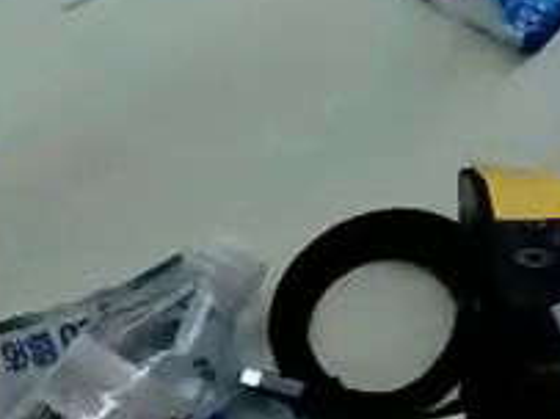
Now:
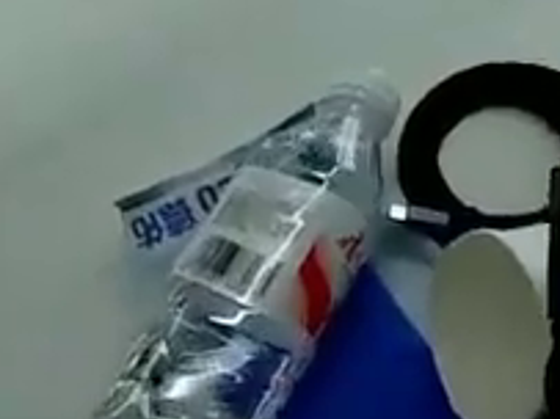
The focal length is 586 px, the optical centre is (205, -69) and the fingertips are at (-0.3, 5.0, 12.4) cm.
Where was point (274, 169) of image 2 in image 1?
[104, 343]
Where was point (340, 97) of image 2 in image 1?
[192, 266]
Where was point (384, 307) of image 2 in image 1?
out of view
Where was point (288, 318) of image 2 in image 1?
out of view
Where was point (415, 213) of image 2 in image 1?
[269, 381]
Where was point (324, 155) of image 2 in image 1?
[162, 330]
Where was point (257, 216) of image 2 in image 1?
[82, 389]
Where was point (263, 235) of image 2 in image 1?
[84, 409]
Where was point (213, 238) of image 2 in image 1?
[40, 403]
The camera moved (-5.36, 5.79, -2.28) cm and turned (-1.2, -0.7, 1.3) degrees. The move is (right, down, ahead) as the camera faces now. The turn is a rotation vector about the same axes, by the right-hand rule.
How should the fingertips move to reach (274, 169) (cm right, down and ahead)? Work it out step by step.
In image 1: (104, 343)
Lens distortion: too large to triangulate
Depth by eye ≈ 19.2 cm
Right of the camera ≈ 2.4 cm
Down from the camera ≈ 8.3 cm
Offset = (right, down, depth) − fingertips = (2.4, 8.3, 19.2) − (-0.3, 5.0, 12.4) = (2.7, 3.3, 6.8) cm
Between the fingers? no
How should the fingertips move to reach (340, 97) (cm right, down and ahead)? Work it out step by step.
In image 1: (192, 266)
Lens distortion: too large to triangulate
Depth by eye ≈ 22.6 cm
Right of the camera ≈ 5.5 cm
Down from the camera ≈ 6.7 cm
Offset = (right, down, depth) − fingertips = (5.5, 6.7, 22.6) − (-0.3, 5.0, 12.4) = (5.8, 1.7, 10.2) cm
Between the fingers? no
